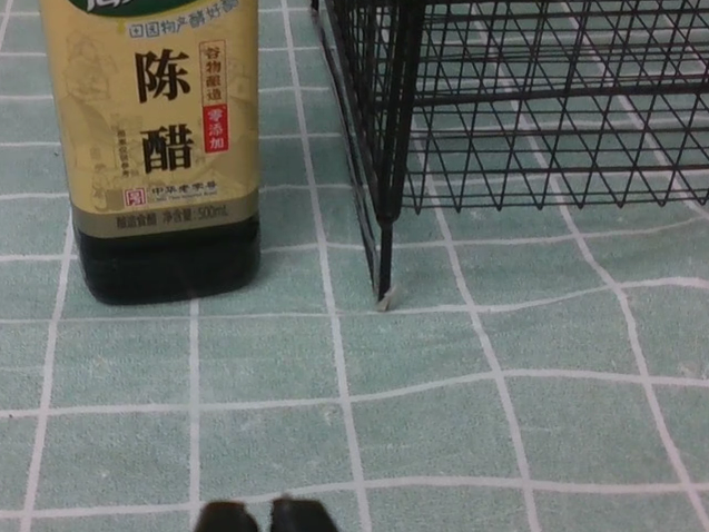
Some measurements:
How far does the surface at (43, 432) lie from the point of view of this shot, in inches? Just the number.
11.7
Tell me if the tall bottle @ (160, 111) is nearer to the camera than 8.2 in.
no
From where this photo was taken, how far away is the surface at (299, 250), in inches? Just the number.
15.2
